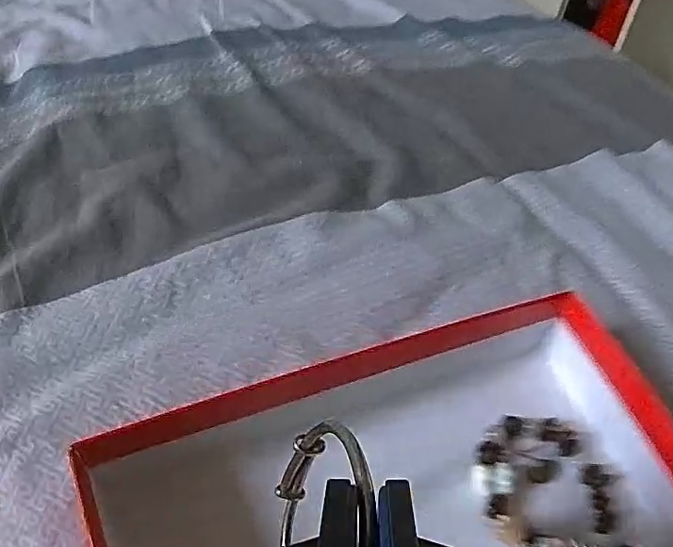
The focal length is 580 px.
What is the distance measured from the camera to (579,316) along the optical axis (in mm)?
231

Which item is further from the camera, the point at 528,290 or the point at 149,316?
the point at 528,290

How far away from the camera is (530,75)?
0.49m

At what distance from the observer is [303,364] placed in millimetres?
235

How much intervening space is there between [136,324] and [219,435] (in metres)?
0.08

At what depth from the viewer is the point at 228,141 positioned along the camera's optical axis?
342 millimetres

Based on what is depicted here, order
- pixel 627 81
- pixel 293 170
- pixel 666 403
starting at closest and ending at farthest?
pixel 666 403 → pixel 293 170 → pixel 627 81

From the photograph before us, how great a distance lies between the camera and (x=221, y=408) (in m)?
0.18

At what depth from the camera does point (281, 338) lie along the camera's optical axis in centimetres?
24.2

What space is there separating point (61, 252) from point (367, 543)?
223 mm

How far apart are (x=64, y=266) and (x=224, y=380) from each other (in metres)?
0.10

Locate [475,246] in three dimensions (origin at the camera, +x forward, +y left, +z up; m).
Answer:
(0.299, -0.073, 0.015)

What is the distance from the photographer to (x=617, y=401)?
0.714 feet

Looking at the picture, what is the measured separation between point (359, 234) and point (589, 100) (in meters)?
0.31

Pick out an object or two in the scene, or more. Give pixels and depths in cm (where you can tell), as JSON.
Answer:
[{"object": "thin silver bangle", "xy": [345, 451]}, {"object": "dark beaded bracelet", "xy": [544, 472]}, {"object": "white floor", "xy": [429, 440], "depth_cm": 21.7}]

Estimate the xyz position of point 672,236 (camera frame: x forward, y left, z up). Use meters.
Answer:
(0.341, -0.222, 0.031)

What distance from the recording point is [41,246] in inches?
10.37

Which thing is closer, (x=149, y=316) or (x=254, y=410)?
(x=254, y=410)
